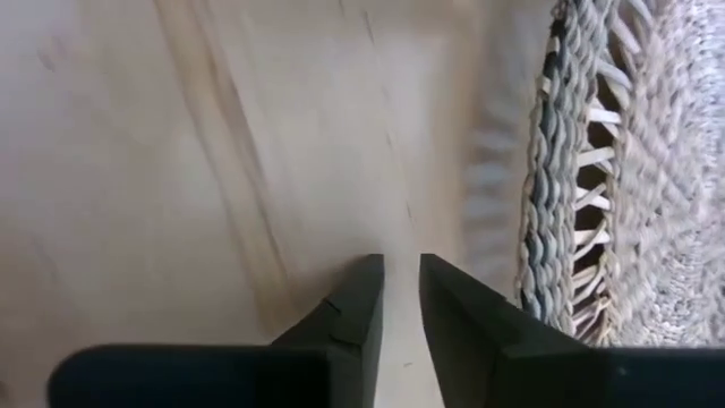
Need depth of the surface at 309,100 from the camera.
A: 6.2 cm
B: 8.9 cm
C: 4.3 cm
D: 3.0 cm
B: 8.9 cm
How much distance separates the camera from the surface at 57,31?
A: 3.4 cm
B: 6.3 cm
B: 6.3 cm
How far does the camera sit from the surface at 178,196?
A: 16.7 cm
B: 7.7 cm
B: 7.7 cm
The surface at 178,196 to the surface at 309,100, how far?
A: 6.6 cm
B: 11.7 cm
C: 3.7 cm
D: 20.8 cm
C: 3.7 cm
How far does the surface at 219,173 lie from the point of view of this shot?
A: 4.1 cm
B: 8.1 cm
B: 8.1 cm
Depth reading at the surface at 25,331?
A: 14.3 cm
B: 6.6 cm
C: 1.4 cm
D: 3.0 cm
B: 6.6 cm
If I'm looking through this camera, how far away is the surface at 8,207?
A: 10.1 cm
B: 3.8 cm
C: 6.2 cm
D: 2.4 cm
C: 6.2 cm
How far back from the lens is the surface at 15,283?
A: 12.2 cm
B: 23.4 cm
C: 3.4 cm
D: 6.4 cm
D: 6.4 cm
